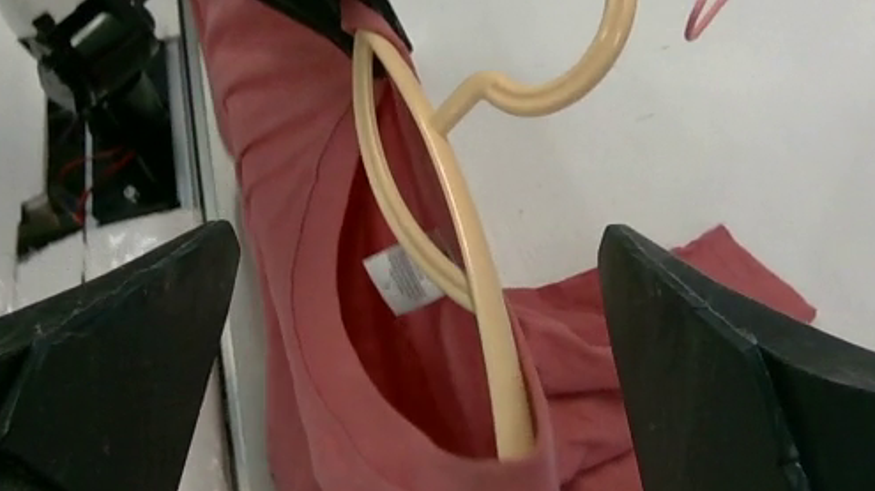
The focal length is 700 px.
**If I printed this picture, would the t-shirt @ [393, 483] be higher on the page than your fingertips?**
no

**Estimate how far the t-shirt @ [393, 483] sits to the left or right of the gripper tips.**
1.0 centimeters to the left

